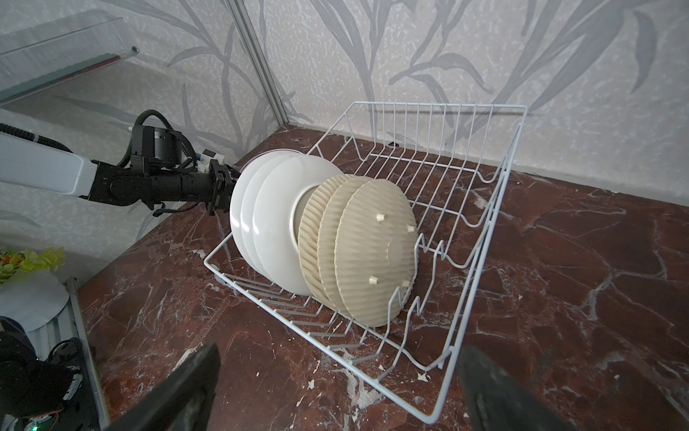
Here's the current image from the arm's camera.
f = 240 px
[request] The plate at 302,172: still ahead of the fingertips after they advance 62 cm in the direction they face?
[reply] No
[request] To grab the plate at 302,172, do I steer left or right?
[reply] Left for the plate at 302,172.
